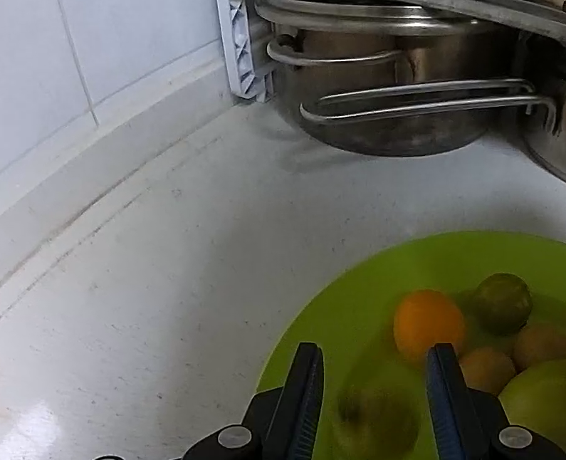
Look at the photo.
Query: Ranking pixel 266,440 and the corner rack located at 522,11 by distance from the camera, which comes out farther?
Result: the corner rack located at 522,11
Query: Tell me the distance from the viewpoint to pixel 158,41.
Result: about 32.0 cm
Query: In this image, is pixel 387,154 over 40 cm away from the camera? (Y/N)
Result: N
